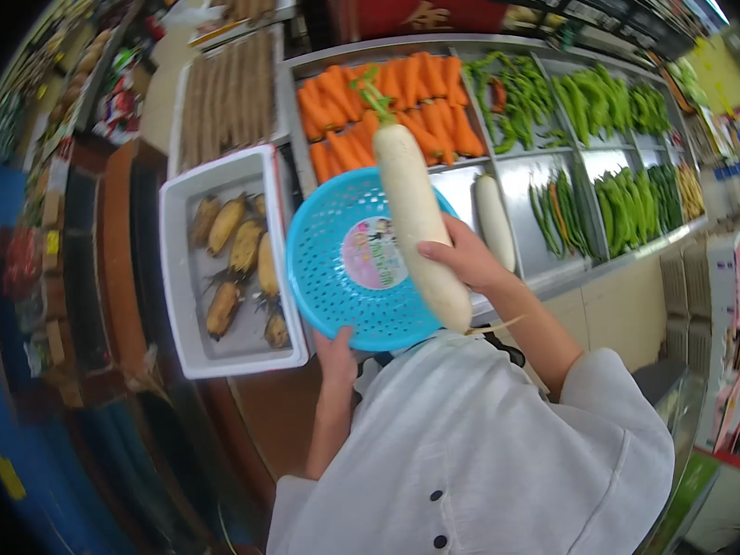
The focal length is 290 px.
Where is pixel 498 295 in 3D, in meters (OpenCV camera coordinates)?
(0.169, 0.024, 0.347)

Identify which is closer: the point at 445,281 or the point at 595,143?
the point at 445,281

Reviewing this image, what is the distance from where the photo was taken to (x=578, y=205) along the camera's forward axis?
74.5cm

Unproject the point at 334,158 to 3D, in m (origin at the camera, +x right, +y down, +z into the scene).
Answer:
(-0.096, -0.308, 0.691)

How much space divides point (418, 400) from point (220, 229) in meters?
0.61

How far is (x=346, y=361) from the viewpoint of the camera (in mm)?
445

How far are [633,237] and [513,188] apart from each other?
0.51m

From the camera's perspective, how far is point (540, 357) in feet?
1.13

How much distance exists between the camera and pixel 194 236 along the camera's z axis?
2.173 ft

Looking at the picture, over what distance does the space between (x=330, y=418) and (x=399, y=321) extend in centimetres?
22.8

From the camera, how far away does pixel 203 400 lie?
1.28 m

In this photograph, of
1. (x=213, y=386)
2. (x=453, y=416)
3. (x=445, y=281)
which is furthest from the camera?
(x=213, y=386)

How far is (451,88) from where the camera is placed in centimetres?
64.8

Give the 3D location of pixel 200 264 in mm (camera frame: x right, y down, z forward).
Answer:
(-463, -36, 675)

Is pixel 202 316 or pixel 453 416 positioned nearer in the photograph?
pixel 453 416

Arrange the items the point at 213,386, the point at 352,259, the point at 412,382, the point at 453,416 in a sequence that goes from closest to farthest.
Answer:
the point at 453,416
the point at 412,382
the point at 352,259
the point at 213,386

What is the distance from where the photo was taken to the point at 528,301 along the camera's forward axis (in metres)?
0.33

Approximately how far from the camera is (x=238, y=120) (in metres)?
0.68

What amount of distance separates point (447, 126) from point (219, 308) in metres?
0.76

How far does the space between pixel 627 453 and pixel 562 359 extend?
0.21 m

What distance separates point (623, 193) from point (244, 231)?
1181mm

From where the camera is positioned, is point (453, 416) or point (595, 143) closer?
point (453, 416)

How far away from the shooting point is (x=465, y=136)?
0.68 m
